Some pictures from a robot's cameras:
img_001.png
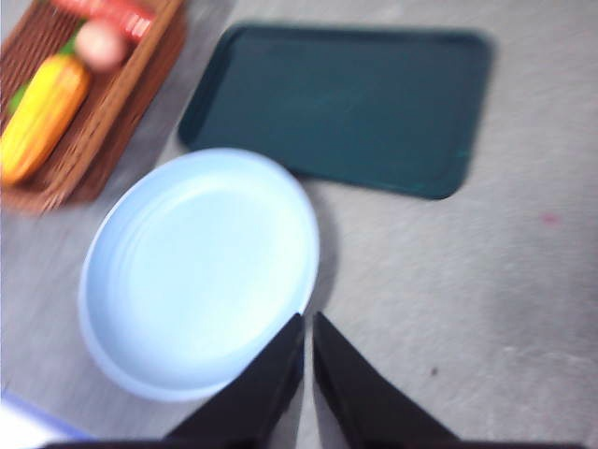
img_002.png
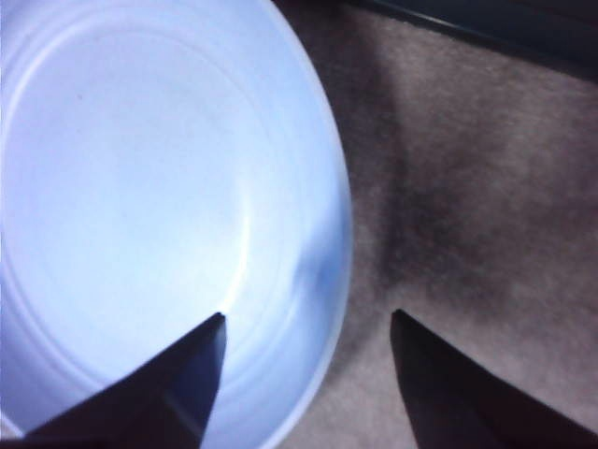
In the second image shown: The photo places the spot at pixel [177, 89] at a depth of 150 mm.
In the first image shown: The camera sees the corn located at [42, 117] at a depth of 415 mm.
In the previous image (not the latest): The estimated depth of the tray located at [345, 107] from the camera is 372 mm.
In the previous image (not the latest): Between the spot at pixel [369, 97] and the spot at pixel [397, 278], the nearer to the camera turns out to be the spot at pixel [397, 278].
